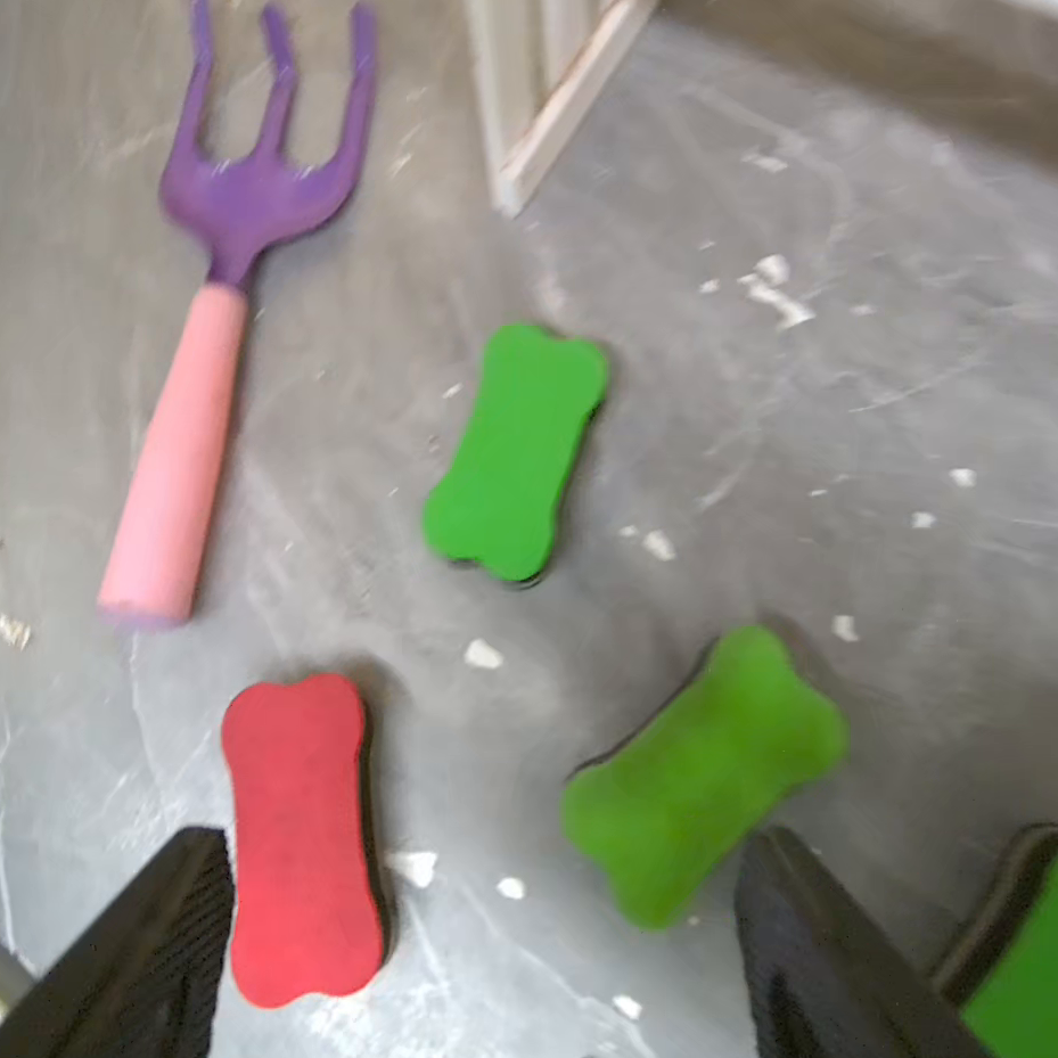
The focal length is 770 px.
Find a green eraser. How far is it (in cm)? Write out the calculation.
Pixel: (656, 812)
Endpoints: (601, 868), (803, 682)
Size in pixels = √((803 - 601)² + (868 - 682)²) = 275 px
Actual size ≈ 6.6 cm
Depth = focal length × actual size / size in pixels = 770 × 6.6 / 275 = 18.5 cm
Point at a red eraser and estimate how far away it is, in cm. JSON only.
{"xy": [306, 945], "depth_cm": 19.1}
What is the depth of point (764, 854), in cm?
8.8
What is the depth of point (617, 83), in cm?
28.3
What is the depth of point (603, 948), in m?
0.199
